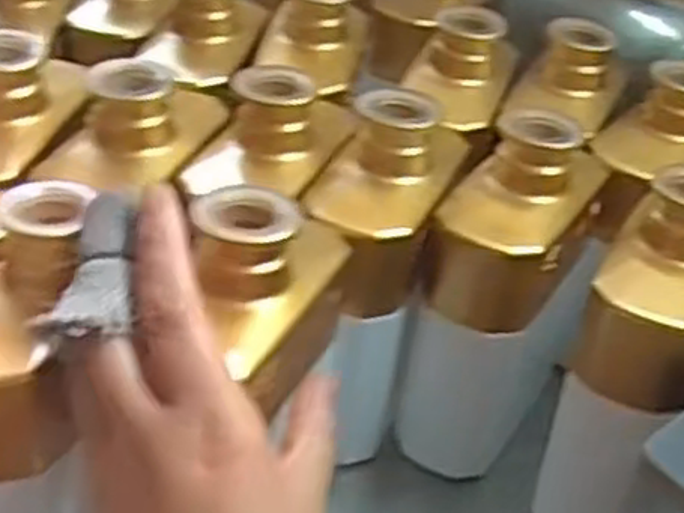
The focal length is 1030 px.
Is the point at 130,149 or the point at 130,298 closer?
the point at 130,298

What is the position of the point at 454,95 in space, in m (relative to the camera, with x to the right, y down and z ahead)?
(0.060, -0.086, 0.546)

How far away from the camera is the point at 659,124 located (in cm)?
53.3

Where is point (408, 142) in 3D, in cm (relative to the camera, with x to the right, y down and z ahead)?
(3.0, -5.1, 45.5)

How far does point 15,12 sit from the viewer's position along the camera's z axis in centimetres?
56.0

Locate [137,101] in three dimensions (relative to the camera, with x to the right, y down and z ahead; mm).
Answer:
(-90, -68, 450)

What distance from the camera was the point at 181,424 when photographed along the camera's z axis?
30.7 centimetres

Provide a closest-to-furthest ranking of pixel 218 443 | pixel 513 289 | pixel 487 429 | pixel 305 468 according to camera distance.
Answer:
1. pixel 218 443
2. pixel 305 468
3. pixel 513 289
4. pixel 487 429

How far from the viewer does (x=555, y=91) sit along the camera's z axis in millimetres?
553

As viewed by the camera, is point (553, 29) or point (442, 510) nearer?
point (442, 510)

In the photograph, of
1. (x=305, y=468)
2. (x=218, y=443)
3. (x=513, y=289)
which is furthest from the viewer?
(x=513, y=289)

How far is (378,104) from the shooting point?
1.486 ft

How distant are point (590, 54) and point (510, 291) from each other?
0.539 ft

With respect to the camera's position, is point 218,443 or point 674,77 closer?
point 218,443

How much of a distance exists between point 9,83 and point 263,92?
11.4 cm

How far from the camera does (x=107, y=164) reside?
1.499ft

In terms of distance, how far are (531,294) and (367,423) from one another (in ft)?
0.327

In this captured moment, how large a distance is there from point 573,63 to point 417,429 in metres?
0.211

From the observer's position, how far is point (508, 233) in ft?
1.442

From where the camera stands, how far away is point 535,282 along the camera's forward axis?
44.8cm

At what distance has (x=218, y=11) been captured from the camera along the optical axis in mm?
545

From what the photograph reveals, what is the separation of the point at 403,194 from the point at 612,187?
10.8 centimetres

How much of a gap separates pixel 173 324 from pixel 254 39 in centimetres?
28.7
